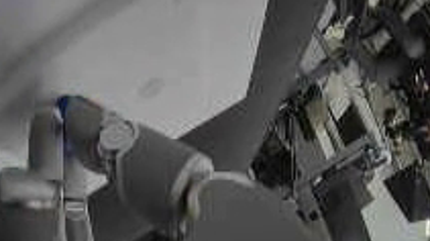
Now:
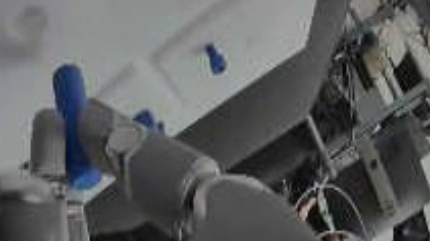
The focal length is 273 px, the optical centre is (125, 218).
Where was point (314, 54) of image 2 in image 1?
[258, 102]
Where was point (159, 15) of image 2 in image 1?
out of view
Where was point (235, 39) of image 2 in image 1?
[125, 88]
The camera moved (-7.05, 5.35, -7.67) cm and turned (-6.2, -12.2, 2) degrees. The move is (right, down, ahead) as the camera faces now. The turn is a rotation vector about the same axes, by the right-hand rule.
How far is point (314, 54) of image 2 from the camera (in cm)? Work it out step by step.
In image 1: (258, 102)
Lens distortion: too large to triangulate
Estimated depth ≈ 30.5 cm
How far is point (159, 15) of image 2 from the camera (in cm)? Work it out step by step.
In image 1: out of view, so can't triangulate
Estimated depth ≈ 16.3 cm
